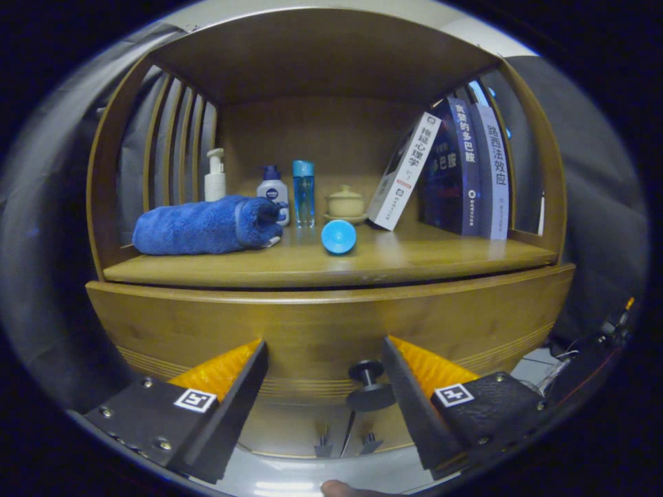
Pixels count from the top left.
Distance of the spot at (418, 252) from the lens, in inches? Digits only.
7.9
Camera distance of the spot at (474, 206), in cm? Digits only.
28.1
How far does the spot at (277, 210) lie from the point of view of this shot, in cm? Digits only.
30.8
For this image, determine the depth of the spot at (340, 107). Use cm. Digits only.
44.1
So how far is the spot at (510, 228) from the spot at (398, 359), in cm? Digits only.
30.3
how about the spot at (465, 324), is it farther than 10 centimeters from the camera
yep
